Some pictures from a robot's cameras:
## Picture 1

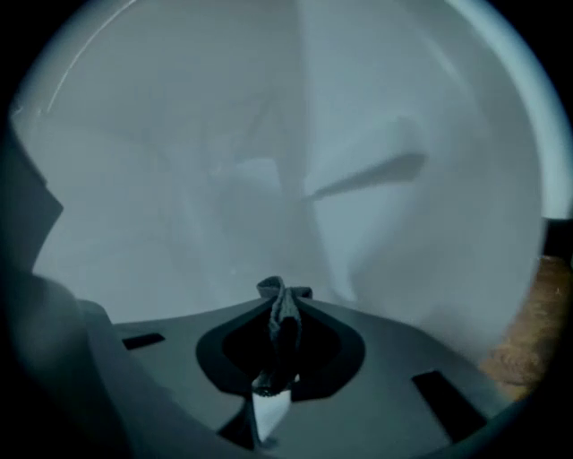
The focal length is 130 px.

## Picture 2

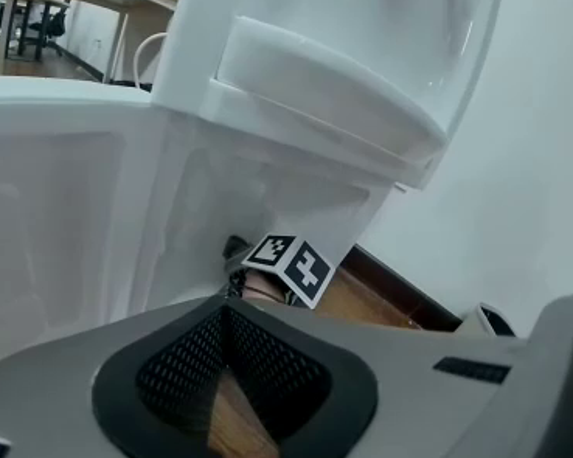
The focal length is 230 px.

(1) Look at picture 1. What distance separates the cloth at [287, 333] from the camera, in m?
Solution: Approx. 0.080 m
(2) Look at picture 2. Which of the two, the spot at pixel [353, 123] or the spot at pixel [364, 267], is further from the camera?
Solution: The spot at pixel [364, 267]
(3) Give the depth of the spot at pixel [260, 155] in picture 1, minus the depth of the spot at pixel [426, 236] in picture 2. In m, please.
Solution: -0.570 m
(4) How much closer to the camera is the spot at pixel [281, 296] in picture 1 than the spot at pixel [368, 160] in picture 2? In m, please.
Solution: 0.080 m
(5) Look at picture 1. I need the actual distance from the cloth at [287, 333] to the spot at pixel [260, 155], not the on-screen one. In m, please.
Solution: Approx. 0.169 m
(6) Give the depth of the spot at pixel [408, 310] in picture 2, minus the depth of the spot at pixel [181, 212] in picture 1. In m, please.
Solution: 0.630 m
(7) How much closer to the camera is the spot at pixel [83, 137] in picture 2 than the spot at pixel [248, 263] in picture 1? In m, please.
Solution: 0.084 m
